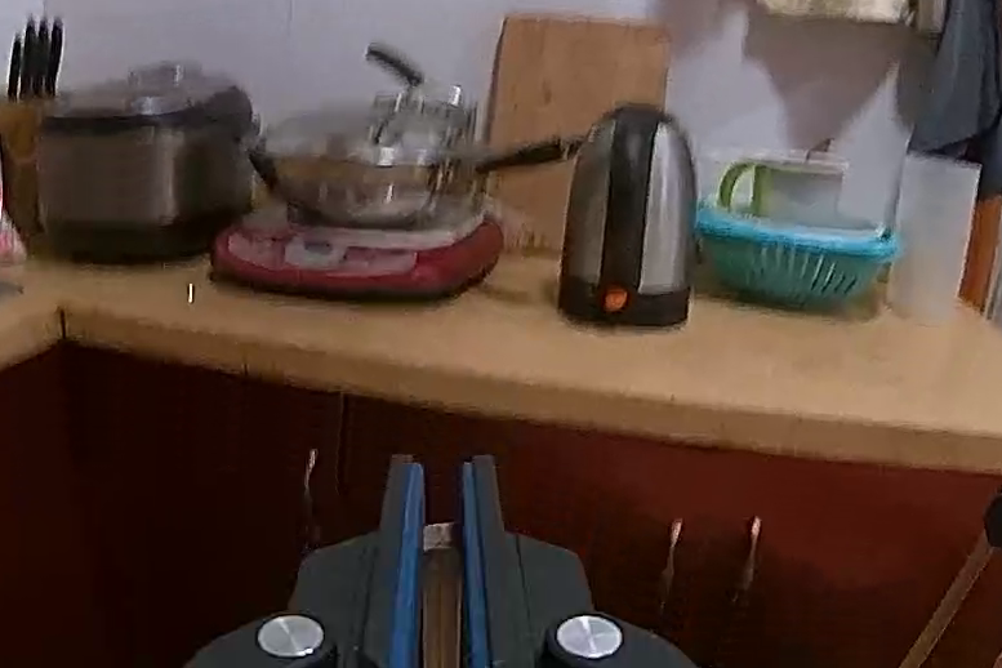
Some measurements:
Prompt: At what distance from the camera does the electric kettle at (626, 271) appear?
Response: ~801 mm

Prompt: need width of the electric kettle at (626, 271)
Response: ~136 mm

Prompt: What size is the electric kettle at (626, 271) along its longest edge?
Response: ~228 mm

